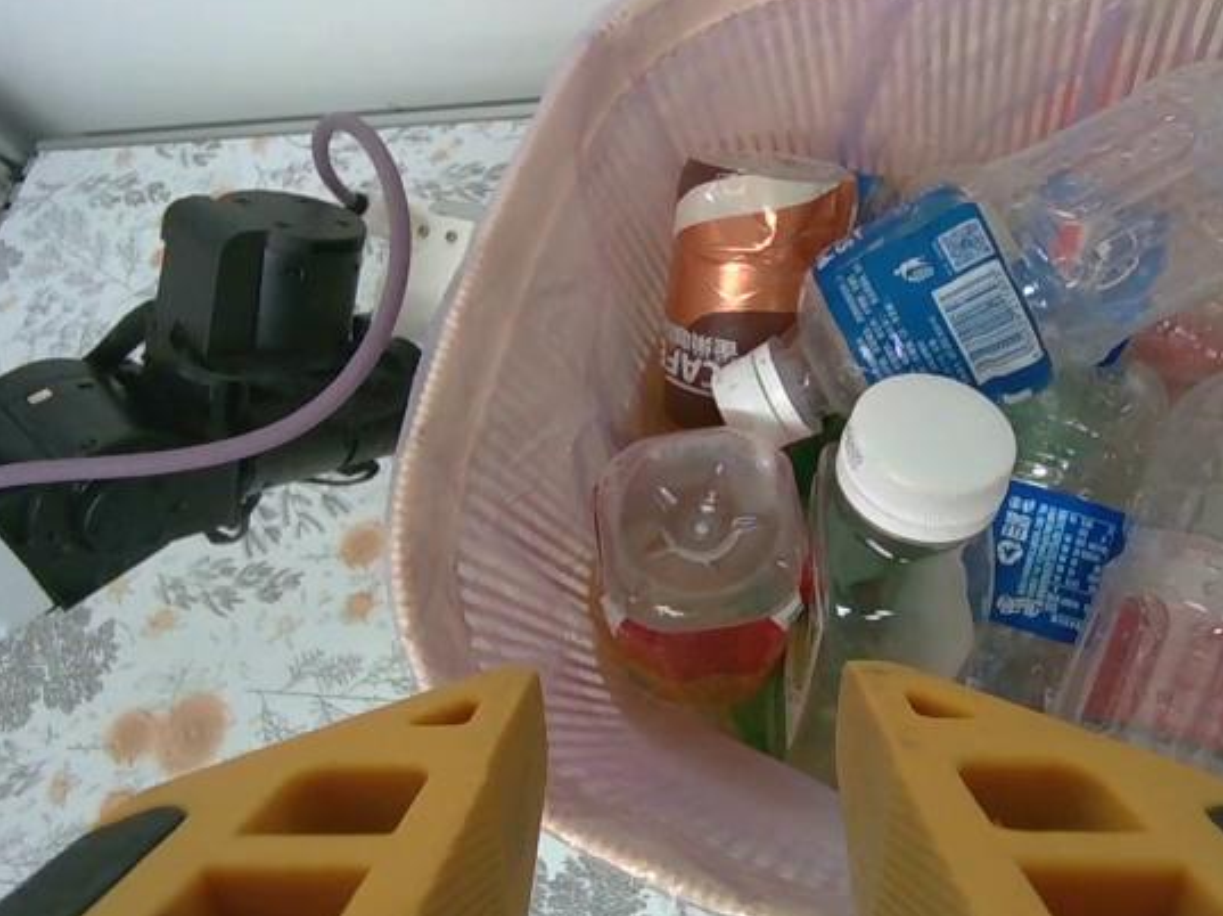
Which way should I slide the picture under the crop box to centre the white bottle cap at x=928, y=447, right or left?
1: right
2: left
2
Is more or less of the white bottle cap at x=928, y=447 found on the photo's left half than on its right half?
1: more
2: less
2
